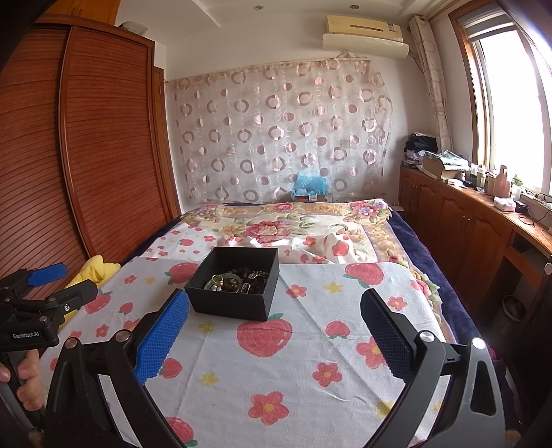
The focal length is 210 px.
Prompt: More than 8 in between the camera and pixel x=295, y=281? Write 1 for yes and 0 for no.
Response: 1

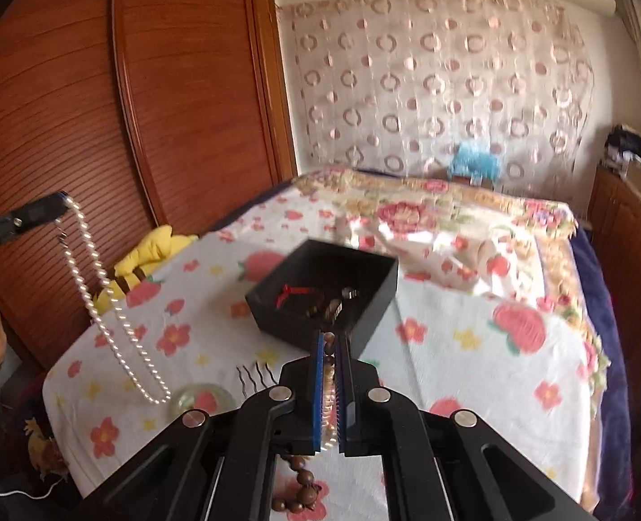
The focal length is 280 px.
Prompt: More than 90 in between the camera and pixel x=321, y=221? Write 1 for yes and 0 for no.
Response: 0

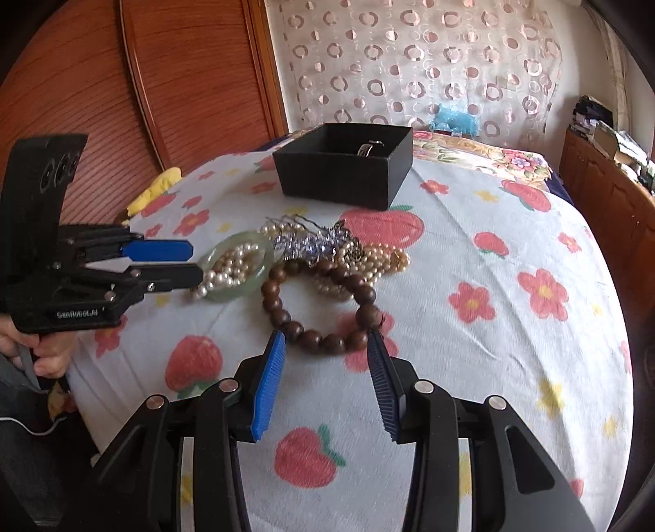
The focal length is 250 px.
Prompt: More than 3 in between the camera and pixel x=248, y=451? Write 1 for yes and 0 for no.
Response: 1

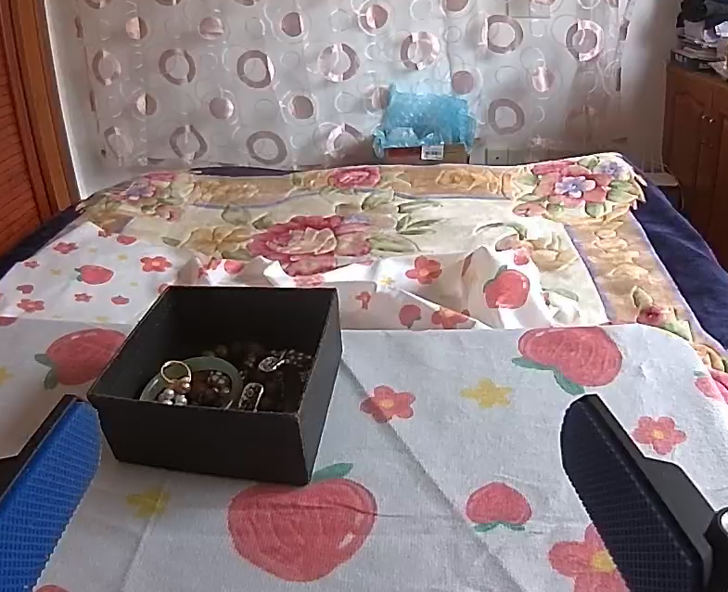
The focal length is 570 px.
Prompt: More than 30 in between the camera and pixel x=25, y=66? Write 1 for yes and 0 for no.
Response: 1

